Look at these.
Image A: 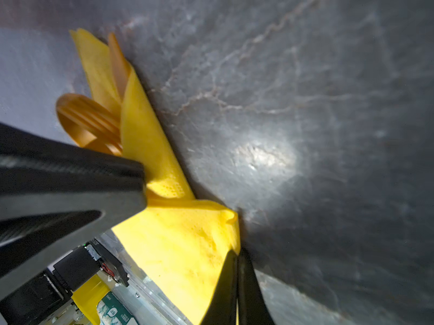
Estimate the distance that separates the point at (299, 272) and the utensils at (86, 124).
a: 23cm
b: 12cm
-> b
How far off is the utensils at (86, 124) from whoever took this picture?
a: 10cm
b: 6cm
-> a
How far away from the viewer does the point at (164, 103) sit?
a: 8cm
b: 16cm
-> a
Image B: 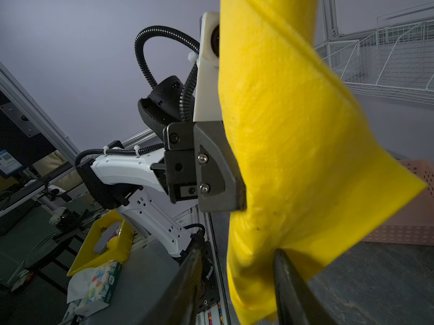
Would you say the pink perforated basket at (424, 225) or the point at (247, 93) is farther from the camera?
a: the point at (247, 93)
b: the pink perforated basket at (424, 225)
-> b
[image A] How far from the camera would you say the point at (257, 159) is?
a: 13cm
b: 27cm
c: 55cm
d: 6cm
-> d
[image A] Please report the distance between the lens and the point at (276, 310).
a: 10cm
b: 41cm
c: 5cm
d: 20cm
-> a
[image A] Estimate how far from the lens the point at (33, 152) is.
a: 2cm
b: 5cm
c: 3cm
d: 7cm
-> d
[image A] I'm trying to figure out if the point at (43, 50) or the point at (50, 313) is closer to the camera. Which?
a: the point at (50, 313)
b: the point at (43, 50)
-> b
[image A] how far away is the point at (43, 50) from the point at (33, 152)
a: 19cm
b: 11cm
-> b
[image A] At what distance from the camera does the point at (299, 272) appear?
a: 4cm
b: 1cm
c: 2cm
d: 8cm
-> d
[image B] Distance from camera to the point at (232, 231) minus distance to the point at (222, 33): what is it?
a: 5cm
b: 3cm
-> b
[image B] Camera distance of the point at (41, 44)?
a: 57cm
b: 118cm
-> a
